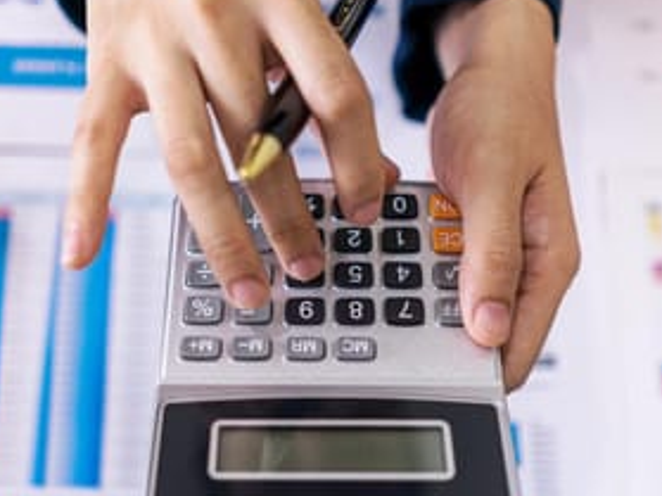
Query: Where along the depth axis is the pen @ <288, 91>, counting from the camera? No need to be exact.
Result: 486 mm
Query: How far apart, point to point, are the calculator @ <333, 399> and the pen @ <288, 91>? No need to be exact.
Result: 104 mm
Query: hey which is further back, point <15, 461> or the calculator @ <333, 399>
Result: Point <15, 461>
